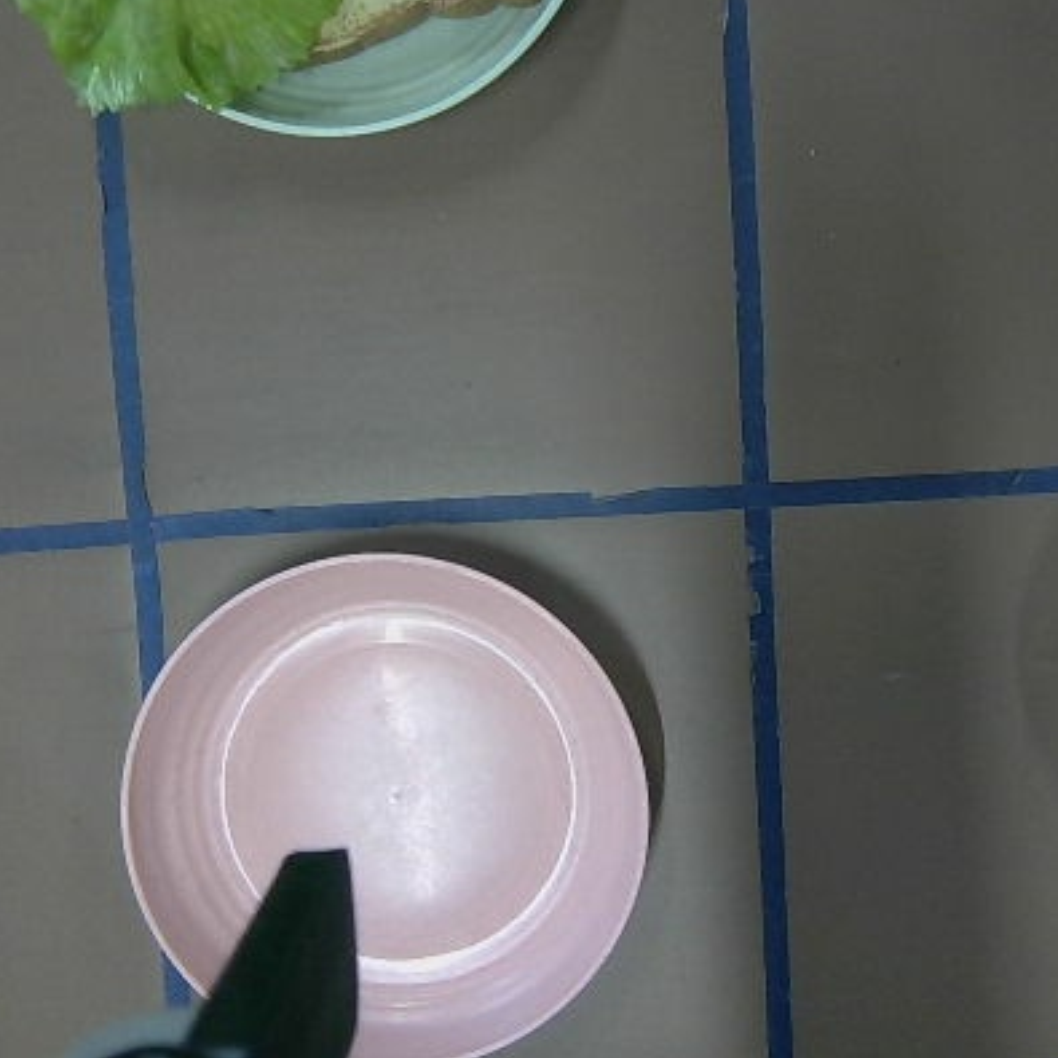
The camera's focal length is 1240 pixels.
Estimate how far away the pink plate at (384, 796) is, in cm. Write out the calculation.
Physical span ≈ 20.4 cm
Opposite edges: (148, 696), (630, 912)
Span in the image = sqrt((630 - 148)^2 + (912 - 696)^2) = 528 px
Depth = focal length * physical span / span in the image = 1240 * 20.4 / 528 = 47.9 cm
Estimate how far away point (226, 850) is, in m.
0.498
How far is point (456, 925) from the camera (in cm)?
50.1
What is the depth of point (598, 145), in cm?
48.3
